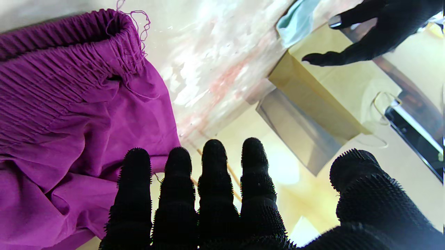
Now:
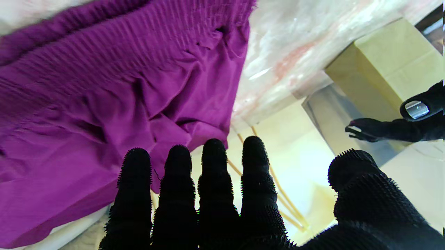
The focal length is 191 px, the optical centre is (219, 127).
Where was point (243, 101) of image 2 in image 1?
[188, 125]
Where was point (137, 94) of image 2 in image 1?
[16, 173]
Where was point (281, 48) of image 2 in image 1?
[211, 73]
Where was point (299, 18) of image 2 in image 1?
[220, 44]
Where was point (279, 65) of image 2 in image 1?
[216, 86]
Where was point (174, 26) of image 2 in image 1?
[26, 98]
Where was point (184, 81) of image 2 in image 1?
[81, 143]
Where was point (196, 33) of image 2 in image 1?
[73, 93]
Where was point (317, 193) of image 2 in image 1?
[283, 192]
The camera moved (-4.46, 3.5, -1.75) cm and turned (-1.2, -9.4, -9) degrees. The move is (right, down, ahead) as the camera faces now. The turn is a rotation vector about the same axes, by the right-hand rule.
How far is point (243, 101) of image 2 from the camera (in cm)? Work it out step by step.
Match in image 1: (188, 125)
Lens distortion: small
Without the rotation = (188, 125) rotated by (1.2, 9.4, 9) degrees = (220, 119)
Disparity in x = 220 − 243 = -23 px
Pixels from centre = 220 − 219 = 1 px
Depth = (focal length × move right − pixels from centre × move ahead) ÷ disparity = (191 × (-4.46) − 1 × (-1.75)) ÷ (-23) = (-851.86 − (-1.75)) ÷ (-23) = -850.11 ÷ (-23) = 37.0 cm
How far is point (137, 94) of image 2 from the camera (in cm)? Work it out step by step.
Match in image 1: (16, 173)
Lens distortion: too large to triangulate
Estimated depth ≈ 15.9 cm
